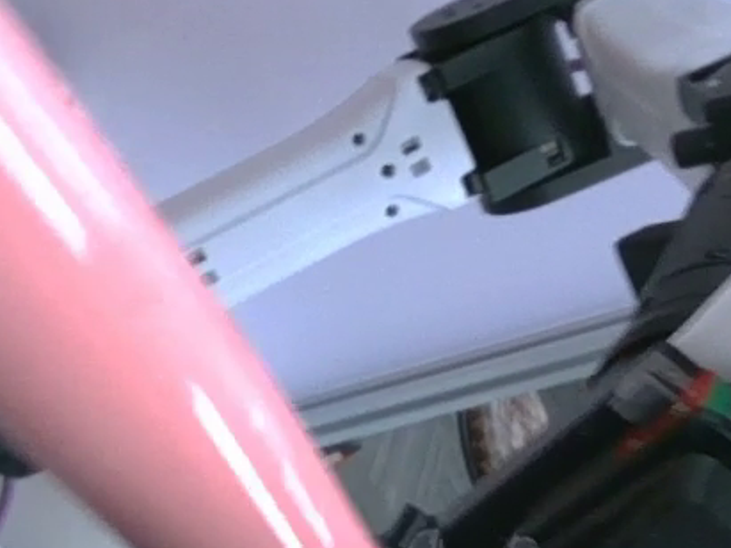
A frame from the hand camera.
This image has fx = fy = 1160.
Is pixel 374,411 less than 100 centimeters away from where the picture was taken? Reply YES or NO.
YES
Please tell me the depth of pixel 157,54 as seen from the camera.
Approx. 77.1 centimeters
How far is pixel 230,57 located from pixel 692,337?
Approx. 62.5 centimeters
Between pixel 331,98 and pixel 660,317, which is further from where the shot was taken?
Pixel 331,98
